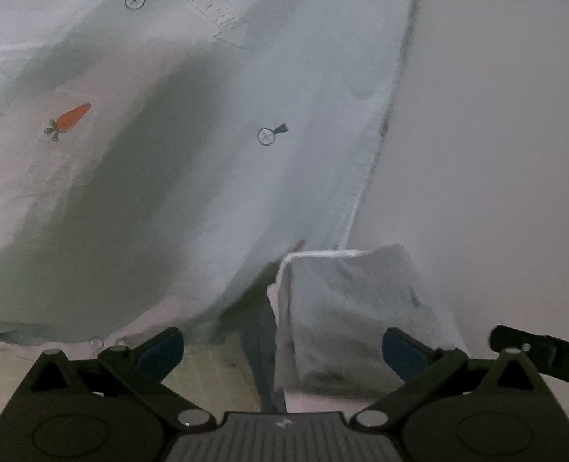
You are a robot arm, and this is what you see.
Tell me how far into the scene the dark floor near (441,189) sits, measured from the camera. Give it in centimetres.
Not visible
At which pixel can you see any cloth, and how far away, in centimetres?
(348,309), 35.7 centimeters
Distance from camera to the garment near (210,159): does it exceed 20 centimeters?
Yes
